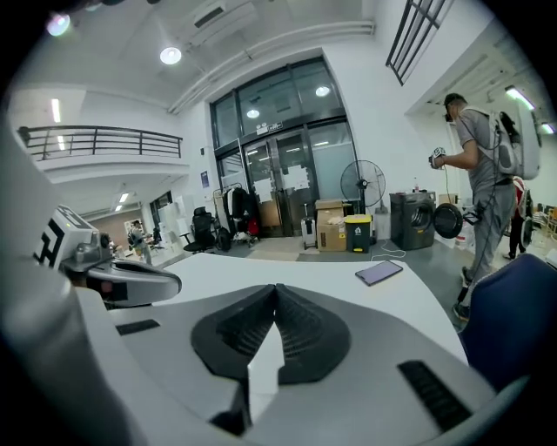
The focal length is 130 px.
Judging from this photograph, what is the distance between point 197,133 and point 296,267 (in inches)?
182.29

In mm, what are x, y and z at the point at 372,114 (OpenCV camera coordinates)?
(1788, -1989, 1738)

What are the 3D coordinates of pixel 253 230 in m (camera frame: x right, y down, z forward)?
(-0.558, 0.232, 3.020)

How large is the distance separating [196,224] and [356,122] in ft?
12.40

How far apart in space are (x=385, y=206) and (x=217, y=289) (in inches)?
107.52

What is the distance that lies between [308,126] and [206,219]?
9.802 ft

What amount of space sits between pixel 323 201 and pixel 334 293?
2.26m

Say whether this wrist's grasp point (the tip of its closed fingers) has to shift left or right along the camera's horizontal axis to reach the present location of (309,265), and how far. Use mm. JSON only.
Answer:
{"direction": "right", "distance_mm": 135}

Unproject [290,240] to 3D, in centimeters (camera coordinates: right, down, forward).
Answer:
(28.7, 46.6, 296.7)

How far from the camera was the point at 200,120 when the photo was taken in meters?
3.06

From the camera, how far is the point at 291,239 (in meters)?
2.98

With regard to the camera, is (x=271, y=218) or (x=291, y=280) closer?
(x=291, y=280)

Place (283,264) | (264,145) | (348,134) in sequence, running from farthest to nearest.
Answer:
(264,145) → (348,134) → (283,264)

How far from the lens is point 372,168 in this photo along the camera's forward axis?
6.503 ft

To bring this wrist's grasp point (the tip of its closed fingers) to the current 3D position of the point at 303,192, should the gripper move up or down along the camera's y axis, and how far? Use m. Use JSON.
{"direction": "up", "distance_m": 0.687}

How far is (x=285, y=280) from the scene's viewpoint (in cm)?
44.2

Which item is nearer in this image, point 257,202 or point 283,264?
point 283,264

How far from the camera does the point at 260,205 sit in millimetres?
3315

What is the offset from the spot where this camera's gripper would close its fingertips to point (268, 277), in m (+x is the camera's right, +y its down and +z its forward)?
(-0.028, 0.163, 0.367)

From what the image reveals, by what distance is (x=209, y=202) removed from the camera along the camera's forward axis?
345.7cm

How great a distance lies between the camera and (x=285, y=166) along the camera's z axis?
287.8 cm

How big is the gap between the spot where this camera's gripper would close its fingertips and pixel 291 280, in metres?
0.37

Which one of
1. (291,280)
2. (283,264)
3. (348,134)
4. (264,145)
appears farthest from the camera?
(264,145)

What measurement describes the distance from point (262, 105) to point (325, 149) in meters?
2.07

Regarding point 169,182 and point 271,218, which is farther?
point 169,182

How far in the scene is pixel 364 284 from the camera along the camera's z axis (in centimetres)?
32.7

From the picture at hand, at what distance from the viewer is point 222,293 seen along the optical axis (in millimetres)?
403
